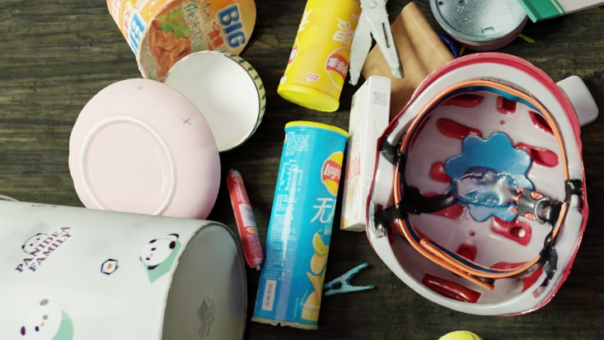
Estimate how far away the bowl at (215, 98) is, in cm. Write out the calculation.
Edge pixels: (188, 54), (252, 134)
True size ≈ 11.8 cm
Size in pixels = sqrt((252 - 188)^2 + (134 - 54)^2) = 102 px
Focal length ≈ 760 px
Distance from the camera = focal length * true size / size in pixels = 760 * 11.8 / 102 = 87.9 cm
